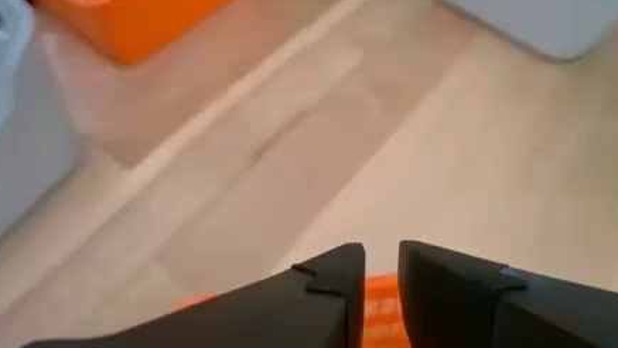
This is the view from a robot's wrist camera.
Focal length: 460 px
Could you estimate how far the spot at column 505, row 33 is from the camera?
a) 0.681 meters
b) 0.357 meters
b
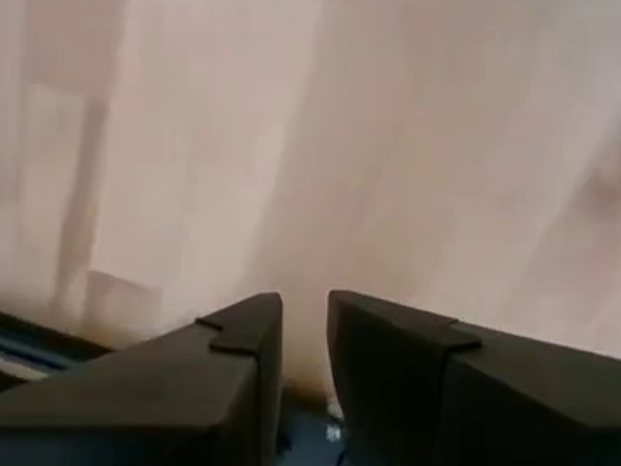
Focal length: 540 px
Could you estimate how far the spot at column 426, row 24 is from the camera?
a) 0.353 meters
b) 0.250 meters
b
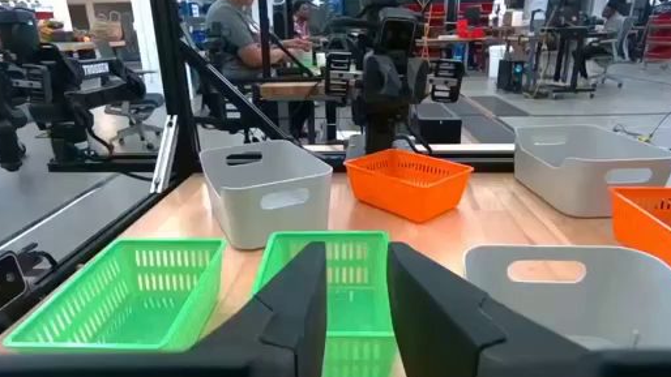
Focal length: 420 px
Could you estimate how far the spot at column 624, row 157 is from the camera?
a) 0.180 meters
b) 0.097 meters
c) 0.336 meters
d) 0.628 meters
d
